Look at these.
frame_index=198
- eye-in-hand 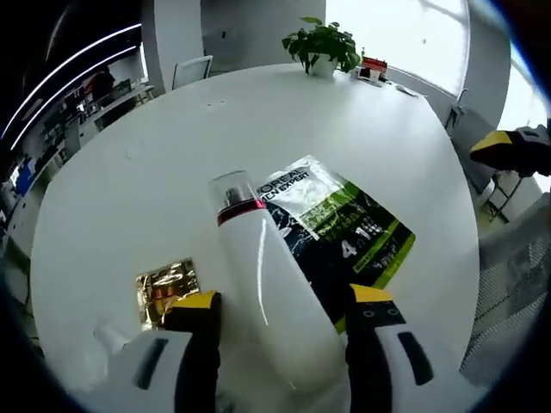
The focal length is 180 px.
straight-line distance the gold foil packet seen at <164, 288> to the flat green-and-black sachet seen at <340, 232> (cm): 16.2
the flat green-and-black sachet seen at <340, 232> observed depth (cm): 15.3
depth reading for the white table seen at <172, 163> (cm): 23.0
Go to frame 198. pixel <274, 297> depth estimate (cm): 8.3
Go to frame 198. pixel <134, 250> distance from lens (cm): 13.9
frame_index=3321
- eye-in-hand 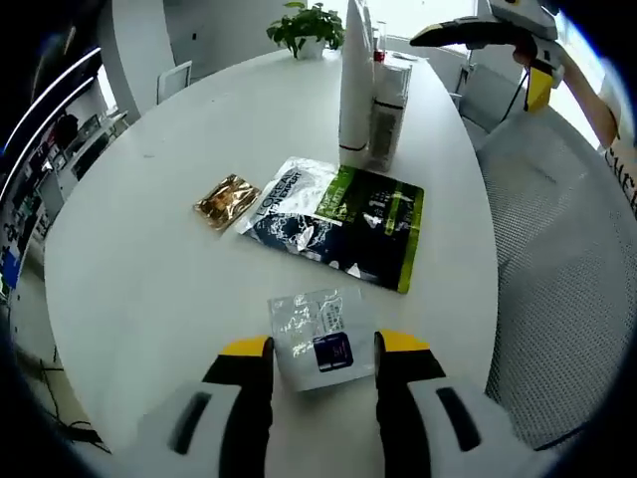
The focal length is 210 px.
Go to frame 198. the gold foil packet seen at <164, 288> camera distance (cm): 11.9
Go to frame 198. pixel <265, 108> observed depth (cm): 35.1
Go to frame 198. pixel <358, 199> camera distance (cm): 17.7
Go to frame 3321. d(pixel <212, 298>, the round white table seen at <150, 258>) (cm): 10.2
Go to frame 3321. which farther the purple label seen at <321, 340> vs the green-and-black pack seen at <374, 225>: green-and-black pack
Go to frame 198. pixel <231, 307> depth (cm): 11.5
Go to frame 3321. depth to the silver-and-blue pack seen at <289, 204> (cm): 19.6
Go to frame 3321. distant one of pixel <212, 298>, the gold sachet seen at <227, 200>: gold sachet seen at <227, 200>
